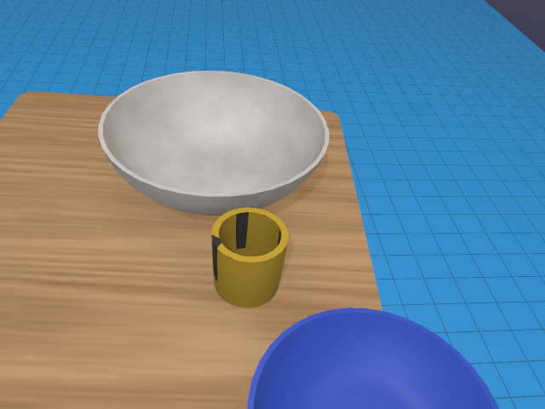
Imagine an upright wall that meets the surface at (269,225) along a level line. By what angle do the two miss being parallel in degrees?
1°
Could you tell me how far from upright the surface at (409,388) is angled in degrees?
67°
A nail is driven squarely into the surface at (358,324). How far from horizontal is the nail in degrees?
35°
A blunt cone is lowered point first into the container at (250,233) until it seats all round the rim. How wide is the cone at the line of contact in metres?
0.037m
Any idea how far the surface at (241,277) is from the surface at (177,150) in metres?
0.167m
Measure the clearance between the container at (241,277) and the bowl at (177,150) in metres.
0.006m
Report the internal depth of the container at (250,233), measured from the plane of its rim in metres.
0.042m
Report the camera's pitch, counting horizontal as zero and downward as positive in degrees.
41°
